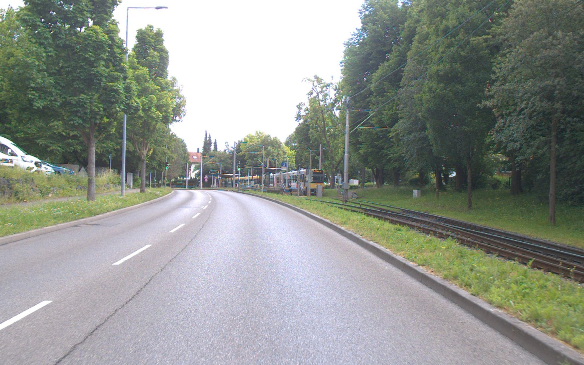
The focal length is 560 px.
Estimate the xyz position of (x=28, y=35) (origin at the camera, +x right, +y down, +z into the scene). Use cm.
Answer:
(-1026, -544, 2149)

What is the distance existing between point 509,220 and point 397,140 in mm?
25374

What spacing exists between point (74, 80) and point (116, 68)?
2.05 m

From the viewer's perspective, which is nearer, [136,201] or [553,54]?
[553,54]

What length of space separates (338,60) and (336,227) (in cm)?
5455

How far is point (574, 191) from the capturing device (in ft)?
96.7

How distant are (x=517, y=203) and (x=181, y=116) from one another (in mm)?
22441

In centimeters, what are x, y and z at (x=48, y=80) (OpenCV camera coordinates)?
(-945, -376, 2151)

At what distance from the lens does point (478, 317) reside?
240 inches

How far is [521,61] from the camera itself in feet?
77.1

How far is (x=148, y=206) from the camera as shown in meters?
28.5

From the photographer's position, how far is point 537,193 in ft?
108

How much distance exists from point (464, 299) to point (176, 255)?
20.1 ft

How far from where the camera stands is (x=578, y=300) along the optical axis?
614 centimetres

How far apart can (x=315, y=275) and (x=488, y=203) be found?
28.2 m

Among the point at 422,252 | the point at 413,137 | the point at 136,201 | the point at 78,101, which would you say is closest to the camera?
the point at 422,252

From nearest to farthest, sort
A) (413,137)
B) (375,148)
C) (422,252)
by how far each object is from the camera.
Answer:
(422,252) < (413,137) < (375,148)

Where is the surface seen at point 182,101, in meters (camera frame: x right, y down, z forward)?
(-7.67, -5.40, 38.68)

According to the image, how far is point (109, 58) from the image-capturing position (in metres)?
22.7

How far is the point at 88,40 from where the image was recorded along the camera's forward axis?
2134 centimetres

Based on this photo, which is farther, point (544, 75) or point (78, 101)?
point (544, 75)

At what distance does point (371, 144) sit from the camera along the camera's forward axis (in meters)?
57.8

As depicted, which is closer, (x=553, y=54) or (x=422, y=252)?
(x=422, y=252)
